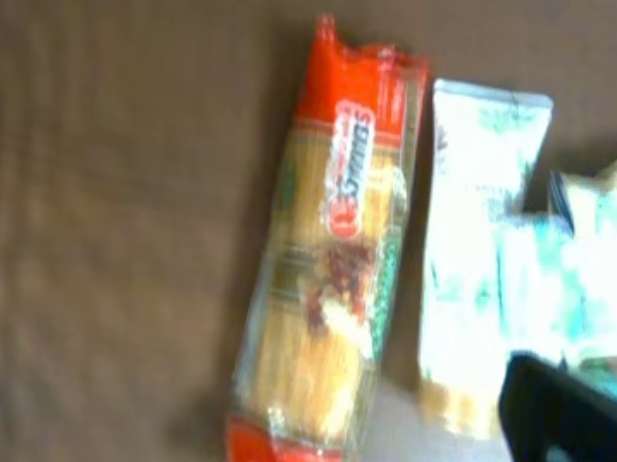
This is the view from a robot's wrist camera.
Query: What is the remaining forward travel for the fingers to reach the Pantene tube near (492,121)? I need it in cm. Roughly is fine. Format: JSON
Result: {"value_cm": 27}
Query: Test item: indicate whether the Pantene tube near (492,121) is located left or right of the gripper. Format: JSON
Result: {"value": "right"}
